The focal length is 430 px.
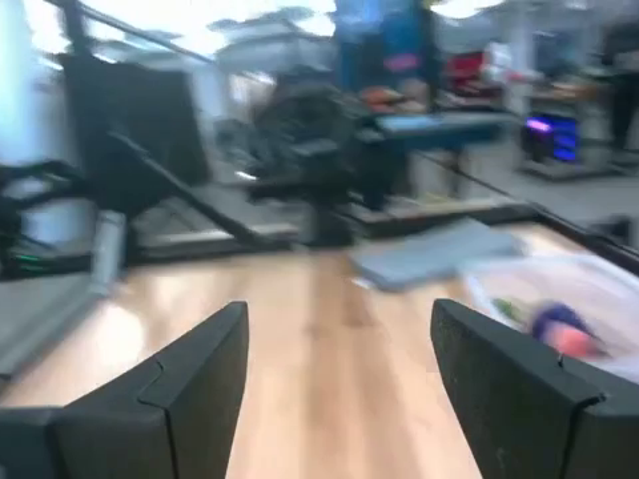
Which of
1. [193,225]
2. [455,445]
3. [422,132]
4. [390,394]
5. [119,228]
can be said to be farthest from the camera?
[422,132]

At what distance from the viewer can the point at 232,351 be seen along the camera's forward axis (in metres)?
0.086

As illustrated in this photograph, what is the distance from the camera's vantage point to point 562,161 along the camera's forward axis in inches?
170.20

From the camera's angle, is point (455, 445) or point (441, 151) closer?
point (455, 445)

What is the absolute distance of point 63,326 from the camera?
573 millimetres

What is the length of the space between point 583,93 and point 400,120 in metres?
3.810

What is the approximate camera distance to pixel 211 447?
0.075m

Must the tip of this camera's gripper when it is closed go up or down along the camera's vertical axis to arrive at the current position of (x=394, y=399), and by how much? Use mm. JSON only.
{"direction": "down", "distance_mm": 120}

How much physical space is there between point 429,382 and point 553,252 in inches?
14.17

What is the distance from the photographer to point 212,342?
0.079m

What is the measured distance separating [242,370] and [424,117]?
1.378 m

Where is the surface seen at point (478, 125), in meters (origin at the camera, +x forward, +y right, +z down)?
(1.168, 0.420, -0.302)

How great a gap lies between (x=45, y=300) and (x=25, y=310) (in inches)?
1.41

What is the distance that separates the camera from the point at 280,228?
0.854 metres

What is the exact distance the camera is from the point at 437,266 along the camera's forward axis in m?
0.603

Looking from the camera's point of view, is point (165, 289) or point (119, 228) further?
point (119, 228)

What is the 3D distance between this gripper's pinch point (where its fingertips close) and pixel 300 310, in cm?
45.2

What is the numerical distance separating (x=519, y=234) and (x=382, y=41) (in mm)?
660

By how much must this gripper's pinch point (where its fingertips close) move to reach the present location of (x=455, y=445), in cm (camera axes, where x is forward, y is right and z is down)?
(21.4, 9.5, 13.3)

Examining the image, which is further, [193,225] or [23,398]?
[193,225]

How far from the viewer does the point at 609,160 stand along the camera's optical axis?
4266 millimetres

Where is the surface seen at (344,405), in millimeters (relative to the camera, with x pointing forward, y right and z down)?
(375, 21, 143)

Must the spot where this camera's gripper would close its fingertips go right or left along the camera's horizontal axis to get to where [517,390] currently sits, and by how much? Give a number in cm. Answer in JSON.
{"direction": "right", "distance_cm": 2.7}

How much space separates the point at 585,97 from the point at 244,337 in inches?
198.52

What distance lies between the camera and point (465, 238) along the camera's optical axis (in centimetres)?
67.5

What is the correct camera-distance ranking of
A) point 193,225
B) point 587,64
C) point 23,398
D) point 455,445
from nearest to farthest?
point 455,445, point 23,398, point 193,225, point 587,64

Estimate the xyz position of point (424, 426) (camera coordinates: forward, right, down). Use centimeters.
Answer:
(34.3, 8.2, 14.7)
